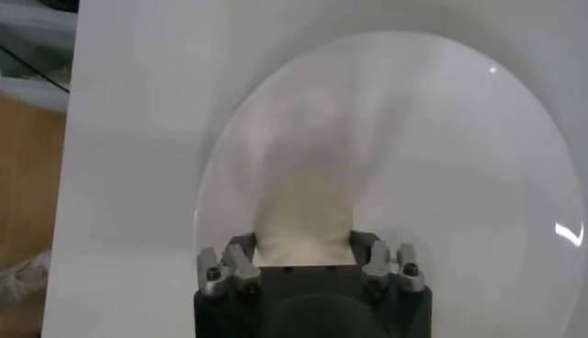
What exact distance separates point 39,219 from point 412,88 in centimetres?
114.3

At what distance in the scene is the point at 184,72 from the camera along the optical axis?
0.247 meters

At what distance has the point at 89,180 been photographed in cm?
24.0

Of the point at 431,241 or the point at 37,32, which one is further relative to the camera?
the point at 37,32

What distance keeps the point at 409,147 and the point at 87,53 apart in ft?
0.902

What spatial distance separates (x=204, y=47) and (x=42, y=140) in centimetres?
98.5

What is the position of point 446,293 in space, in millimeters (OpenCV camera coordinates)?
(130, 103, 260)

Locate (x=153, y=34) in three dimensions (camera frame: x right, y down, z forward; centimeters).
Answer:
(-11.6, -11.5, 24.5)

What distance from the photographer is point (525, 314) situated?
0.833 ft

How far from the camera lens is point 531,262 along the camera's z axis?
0.845 feet

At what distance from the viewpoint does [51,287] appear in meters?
0.237

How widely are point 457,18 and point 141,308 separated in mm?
365

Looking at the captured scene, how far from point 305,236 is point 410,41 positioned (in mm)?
172

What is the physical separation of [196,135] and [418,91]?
187 millimetres

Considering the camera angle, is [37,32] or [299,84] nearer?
[299,84]

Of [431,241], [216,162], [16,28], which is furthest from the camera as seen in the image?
[16,28]

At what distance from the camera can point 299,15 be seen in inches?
10.04

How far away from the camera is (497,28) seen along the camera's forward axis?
27.0 cm

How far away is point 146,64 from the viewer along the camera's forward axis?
245 mm

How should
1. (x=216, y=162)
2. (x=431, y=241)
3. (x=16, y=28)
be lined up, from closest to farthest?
(x=216, y=162), (x=431, y=241), (x=16, y=28)

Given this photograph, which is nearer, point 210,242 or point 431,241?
point 210,242

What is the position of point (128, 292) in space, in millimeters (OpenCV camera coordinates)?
(-135, 95, 241)

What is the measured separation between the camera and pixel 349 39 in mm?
230
